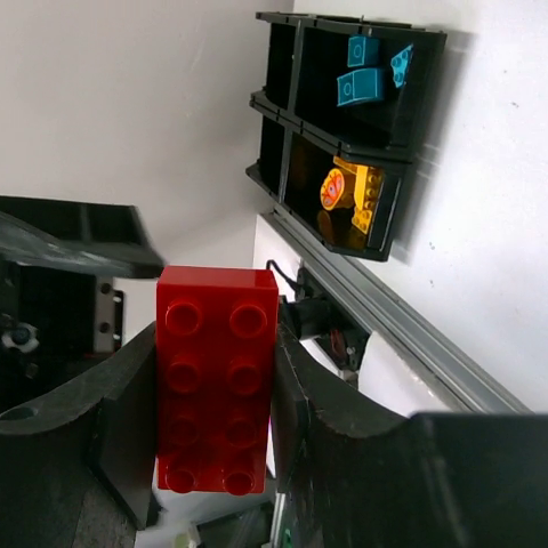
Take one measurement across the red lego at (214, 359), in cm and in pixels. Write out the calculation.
True size ≈ 6.3 cm
Opposite edges: (209, 491), (218, 269)
Size in the image = √((218 - 209)² + (491 - 269)²) = 222 px
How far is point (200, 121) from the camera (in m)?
0.782
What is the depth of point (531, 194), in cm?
37.0
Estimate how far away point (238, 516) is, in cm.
276.3
